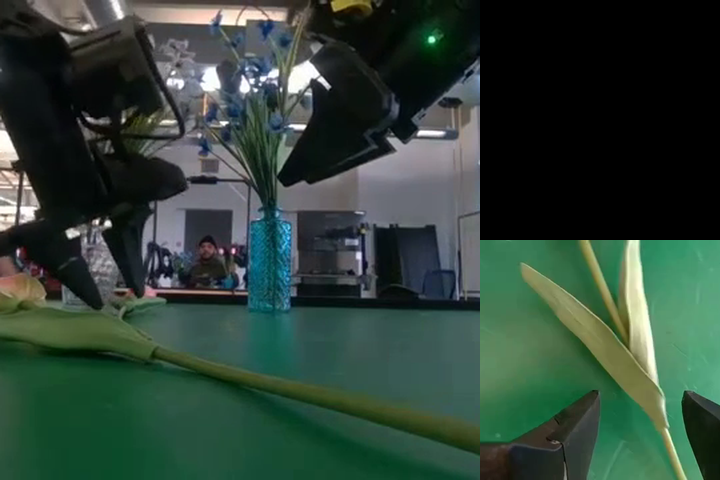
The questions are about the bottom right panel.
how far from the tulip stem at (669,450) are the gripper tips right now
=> approx. 1.3 inches
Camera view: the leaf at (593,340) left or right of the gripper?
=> left
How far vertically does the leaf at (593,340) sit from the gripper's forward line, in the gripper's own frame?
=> up: 1.2 inches
